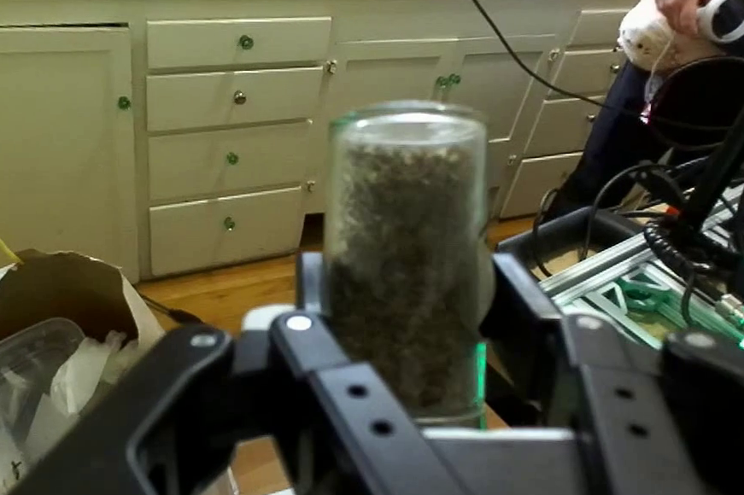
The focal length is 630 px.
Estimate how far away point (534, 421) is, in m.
0.628
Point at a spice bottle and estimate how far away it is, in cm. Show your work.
Location: (407, 203)
Edge pixels: (323, 257), (491, 266)
Apparent size = √((491 - 323)² + (266 - 257)²) = 168 px
Actual size ≈ 4.2 cm
Depth = focal length × actual size / apparent size = 630 × 4.2 / 168 = 15.8 cm
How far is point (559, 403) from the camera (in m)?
0.111
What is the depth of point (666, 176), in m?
0.802
